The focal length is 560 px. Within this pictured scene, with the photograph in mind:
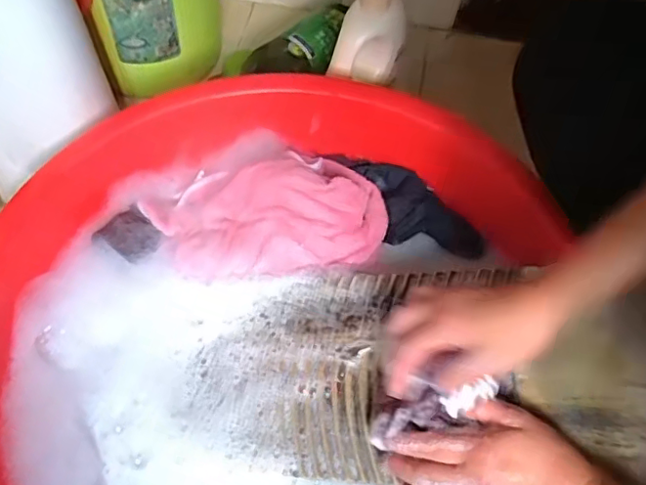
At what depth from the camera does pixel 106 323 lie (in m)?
0.547

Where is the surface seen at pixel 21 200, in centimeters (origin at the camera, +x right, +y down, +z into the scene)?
(-30.0, -4.2, 53.0)

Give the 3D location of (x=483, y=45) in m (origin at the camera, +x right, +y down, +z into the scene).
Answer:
(0.256, -0.318, 0.948)

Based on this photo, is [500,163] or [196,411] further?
[500,163]

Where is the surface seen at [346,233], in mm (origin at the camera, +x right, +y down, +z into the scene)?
(23, -9, 581)

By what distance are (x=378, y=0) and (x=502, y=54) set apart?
0.370 m

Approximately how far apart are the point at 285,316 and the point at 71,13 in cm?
37.9

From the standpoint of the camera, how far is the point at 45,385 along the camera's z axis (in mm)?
498

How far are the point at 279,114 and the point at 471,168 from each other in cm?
21.6

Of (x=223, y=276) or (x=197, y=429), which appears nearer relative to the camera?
(x=197, y=429)

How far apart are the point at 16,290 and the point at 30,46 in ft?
0.816

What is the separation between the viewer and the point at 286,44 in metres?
0.735

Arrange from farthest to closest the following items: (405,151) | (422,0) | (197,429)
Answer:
(422,0)
(405,151)
(197,429)

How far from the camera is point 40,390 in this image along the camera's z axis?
0.494 meters

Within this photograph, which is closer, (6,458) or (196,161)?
(6,458)

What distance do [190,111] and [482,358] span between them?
0.388m

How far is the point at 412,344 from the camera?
0.554m

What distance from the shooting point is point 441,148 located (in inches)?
23.95

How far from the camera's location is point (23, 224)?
0.530m

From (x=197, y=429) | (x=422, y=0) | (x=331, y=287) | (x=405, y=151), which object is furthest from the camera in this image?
(x=422, y=0)

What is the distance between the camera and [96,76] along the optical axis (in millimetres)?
620

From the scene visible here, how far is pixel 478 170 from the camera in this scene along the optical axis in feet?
1.954

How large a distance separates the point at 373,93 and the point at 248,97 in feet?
0.444
